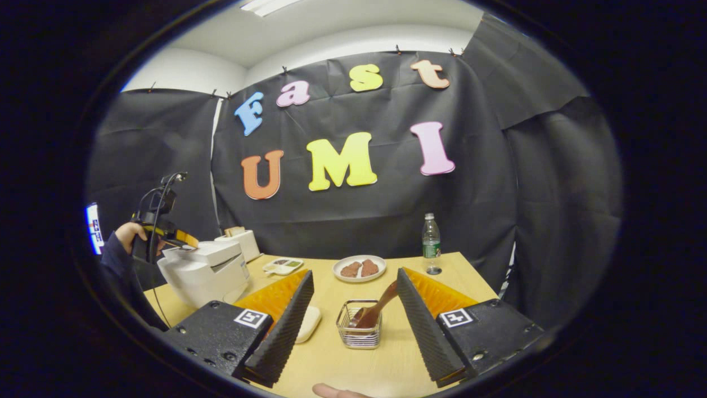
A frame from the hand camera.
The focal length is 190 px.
> Estimate the true distance between the chopstick holder at (359, 331) and pixel (496, 168).
0.947 meters
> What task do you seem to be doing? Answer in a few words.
Handling the brown utensil at the basket
> camera to pixel (324, 121) distance pls
0.927 meters
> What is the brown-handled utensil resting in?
It is resting in a small wire basket on the table.
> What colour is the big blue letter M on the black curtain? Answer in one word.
Yellow
